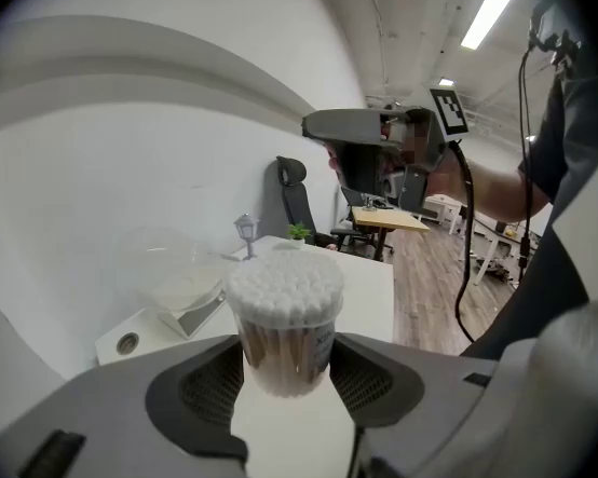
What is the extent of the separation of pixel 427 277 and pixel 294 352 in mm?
2418

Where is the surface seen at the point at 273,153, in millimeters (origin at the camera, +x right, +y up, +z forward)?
(-143, 505, 901)

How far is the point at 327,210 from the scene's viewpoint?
2156 millimetres

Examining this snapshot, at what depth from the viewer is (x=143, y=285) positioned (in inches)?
14.72

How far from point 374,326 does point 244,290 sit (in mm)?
404

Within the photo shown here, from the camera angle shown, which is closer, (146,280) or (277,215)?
(146,280)

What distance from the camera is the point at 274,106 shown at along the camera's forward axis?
81.0 centimetres

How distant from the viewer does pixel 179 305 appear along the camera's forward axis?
276 mm

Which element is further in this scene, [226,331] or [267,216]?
[267,216]

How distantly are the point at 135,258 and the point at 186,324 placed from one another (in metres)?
0.29

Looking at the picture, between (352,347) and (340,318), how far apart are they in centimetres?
34.9

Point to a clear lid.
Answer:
[168,263]

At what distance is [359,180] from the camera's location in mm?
210

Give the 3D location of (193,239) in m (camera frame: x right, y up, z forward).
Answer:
(-0.394, 0.005, 0.542)

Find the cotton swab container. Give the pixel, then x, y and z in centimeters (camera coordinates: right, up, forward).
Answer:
[286,326], at (-0.4, -3.2, 5.4)

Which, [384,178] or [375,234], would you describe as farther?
[375,234]

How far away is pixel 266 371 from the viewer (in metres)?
0.07

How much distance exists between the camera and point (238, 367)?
72 millimetres

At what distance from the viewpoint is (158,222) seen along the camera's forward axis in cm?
40.9
